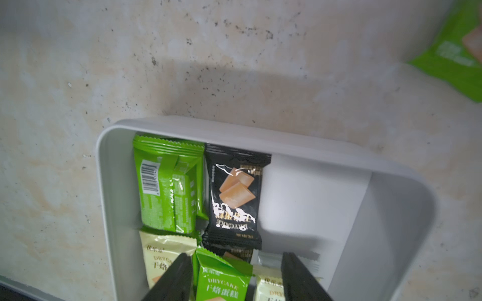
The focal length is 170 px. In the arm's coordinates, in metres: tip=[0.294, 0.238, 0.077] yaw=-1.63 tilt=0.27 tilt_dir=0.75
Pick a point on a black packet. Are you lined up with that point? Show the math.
Black packet: pixel (235, 198)
Spot straight below the gripper: (249, 207)
Gap right in the picture ≈ -0.011 m
Gap up in the picture ≈ 0.007 m
Picture right, in the arm's axes = (cos(yaw), sin(yaw)) = (cos(-1.63), sin(-1.63)) = (-0.059, -0.998)
Picture up, in the arm's axes = (-sin(yaw), cos(yaw)) = (0.998, -0.059)
Move = gap right · picture right + gap up · picture up = -0.011 · (-0.059, -0.998) + 0.007 · (0.998, -0.059) = (0.008, 0.011) m
New position = tip + move = (0.294, 0.238) + (0.008, 0.011) = (0.302, 0.249) m
Distance to move = √(0.008² + 0.011²) = 0.014 m
Lined up (within 0.02 m)? 0.014 < 0.02, so yes
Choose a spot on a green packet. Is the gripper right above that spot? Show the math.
Green packet: pixel (221, 282)
Spot straight below the gripper: (249, 207)
Gap right in the picture ≈ -0.020 m
Gap up in the picture ≈ -0.058 m
Picture right, in the arm's axes = (cos(yaw), sin(yaw)) = (cos(-1.63), sin(-1.63)) = (-0.059, -0.998)
Picture up, in the arm's axes = (-sin(yaw), cos(yaw)) = (0.998, -0.059)
Move = gap right · picture right + gap up · picture up = -0.020 · (-0.059, -0.998) + (-0.058) · (0.998, -0.059) = (-0.057, 0.023) m
New position = tip + move = (0.294, 0.238) + (-0.057, 0.023) = (0.237, 0.261) m
Distance to move = √((-0.057)² + 0.023²) = 0.061 m
Lined up (within 0.02 m)? 0.061 ≥ 0.02, so no
